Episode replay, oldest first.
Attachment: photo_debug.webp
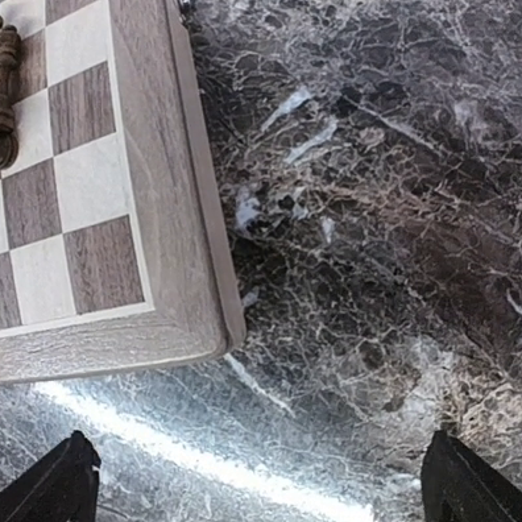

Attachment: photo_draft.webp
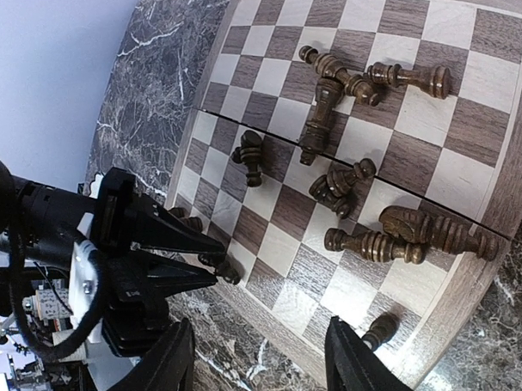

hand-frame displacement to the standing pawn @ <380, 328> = right: 66 millimetres, then down: 42 millimetres, then forward: 30 millimetres
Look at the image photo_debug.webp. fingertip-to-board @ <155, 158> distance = 103 millimetres
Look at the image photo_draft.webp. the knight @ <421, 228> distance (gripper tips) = 92 millimetres
